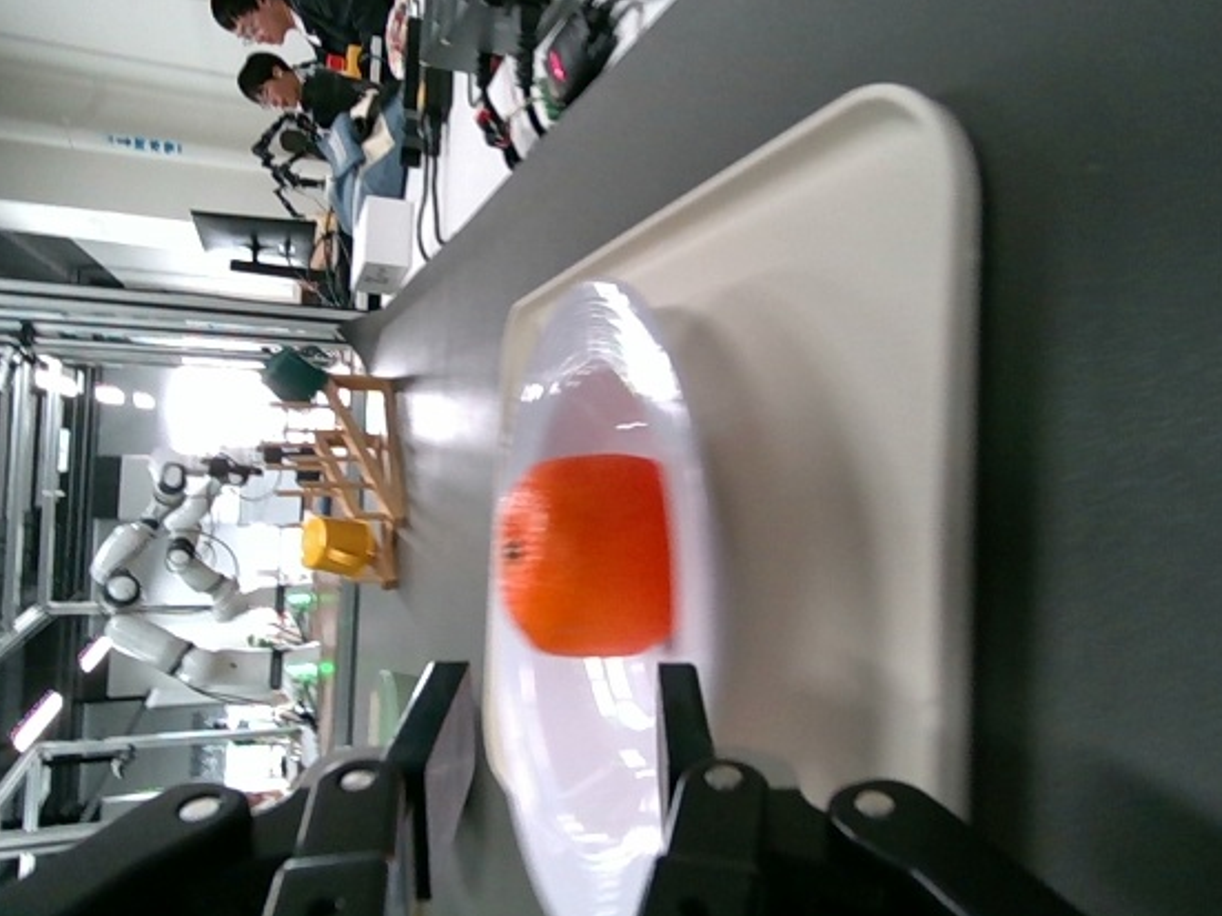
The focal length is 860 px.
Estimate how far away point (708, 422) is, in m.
0.282
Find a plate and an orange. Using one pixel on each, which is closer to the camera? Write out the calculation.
Plate: pixel (571, 721), depth ≈ 35.4 cm
Orange: pixel (584, 544), depth ≈ 25.9 cm
Compare the depths: 25.9 < 35.4
Answer: orange
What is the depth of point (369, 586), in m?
1.314
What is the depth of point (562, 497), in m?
0.267
